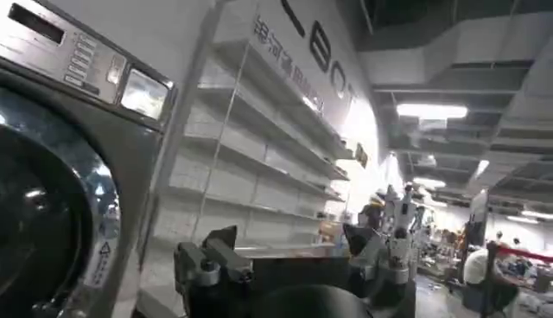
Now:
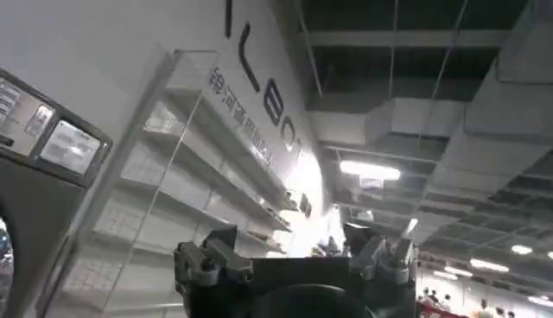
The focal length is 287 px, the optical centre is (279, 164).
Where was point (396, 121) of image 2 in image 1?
[462, 50]
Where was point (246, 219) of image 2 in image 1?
[303, 169]
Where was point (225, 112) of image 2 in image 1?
[272, 62]
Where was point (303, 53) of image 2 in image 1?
out of view
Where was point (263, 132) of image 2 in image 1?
[312, 80]
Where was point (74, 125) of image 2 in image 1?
[144, 73]
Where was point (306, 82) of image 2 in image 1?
[354, 20]
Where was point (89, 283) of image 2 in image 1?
[173, 230]
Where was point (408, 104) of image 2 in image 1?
[477, 28]
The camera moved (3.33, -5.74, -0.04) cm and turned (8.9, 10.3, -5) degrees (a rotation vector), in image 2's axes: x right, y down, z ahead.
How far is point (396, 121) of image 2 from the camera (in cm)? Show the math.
In image 1: (462, 50)
Lens distortion: small
Corrected for the turn = (462, 50) rotated by (-8.9, -10.3, 5) degrees = (397, 119)
Shift in y = 119 − 121 = -2 px, too small to triangulate
Depth ≈ 540.8 cm
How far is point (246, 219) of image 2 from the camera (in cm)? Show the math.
In image 1: (303, 169)
Lens distortion: small
Corrected for the turn = (303, 169) rotated by (-8.9, -10.3, 5) degrees = (249, 214)
Shift in y = 214 − 219 = -5 px, too small to triangulate
Depth ≈ 361.6 cm
